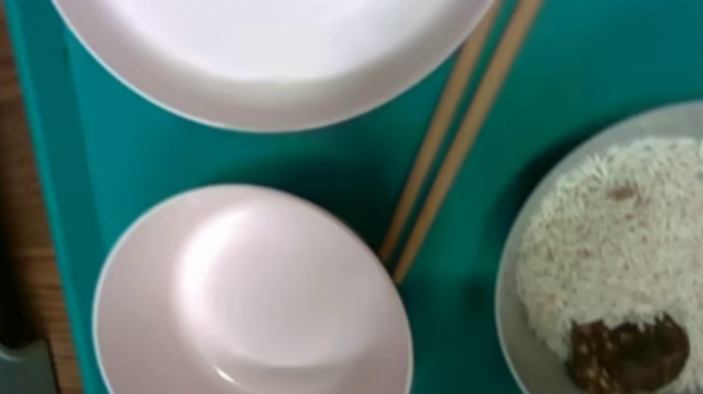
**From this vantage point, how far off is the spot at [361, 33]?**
around 9.3 inches

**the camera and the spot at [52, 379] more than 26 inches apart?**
no

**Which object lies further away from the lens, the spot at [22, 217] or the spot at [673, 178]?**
the spot at [22, 217]

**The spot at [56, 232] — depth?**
around 10.2 inches

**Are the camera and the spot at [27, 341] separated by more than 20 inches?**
no

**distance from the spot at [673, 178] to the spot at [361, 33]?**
around 4.9 inches

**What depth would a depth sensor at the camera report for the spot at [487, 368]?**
around 10.0 inches

